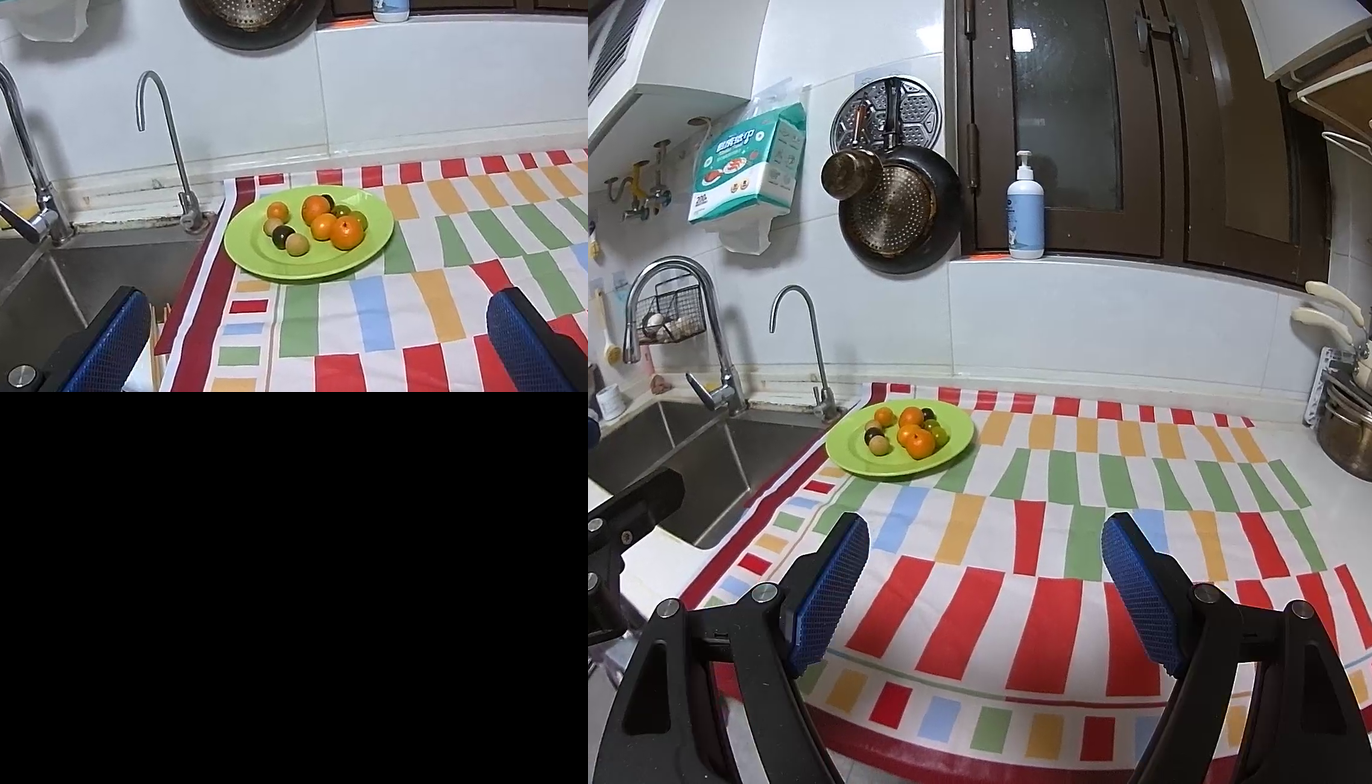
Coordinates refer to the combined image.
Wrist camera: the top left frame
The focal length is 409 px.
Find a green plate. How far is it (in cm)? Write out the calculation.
Position in the image: (370, 213)
Edges: (224, 243), (394, 223)
Size in pixels = √((394 − 224)² + (243 − 223)²) = 171 px
Real size ≈ 21.8 cm
Depth = focal length × real size / size in pixels = 409 × 21.8 / 171 = 52.1 cm
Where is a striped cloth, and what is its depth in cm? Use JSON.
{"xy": [457, 321], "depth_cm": 36.1}
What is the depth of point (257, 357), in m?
0.350
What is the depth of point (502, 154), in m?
0.664
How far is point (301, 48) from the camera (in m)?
0.605
